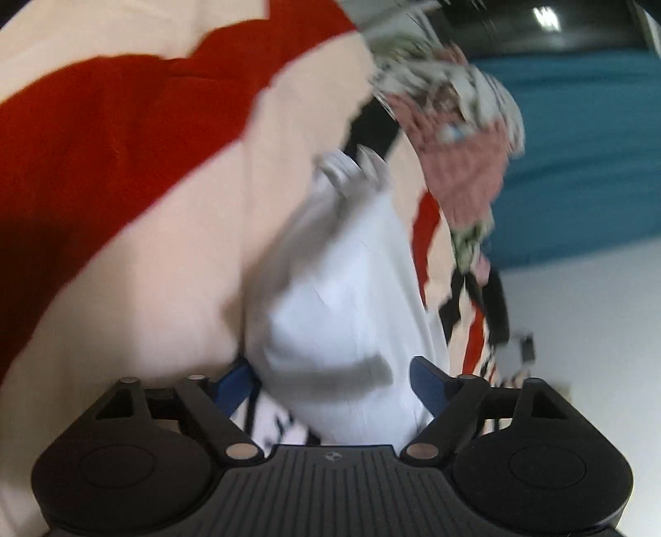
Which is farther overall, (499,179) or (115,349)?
(499,179)

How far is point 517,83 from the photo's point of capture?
1.079m

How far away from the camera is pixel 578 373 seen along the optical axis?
131.0 cm

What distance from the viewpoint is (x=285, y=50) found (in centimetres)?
23.1

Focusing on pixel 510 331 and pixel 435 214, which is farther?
pixel 510 331

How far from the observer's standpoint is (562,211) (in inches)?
60.35

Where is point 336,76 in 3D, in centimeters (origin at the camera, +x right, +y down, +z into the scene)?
(0.1, -26.1, 32.2)

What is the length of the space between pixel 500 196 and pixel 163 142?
6.177 feet

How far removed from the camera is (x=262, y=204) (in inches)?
7.62

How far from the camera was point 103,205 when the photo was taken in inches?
3.92

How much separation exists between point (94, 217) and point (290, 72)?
229mm

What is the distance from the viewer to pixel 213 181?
157mm

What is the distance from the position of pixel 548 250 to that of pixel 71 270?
7.646ft

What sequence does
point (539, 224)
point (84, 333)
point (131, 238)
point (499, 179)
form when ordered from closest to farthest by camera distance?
point (84, 333) < point (131, 238) < point (499, 179) < point (539, 224)

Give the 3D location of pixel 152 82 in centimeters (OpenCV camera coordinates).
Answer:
(-9.7, -10.8, 11.5)

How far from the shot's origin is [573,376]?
132.1 centimetres

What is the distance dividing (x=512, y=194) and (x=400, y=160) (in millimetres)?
1483
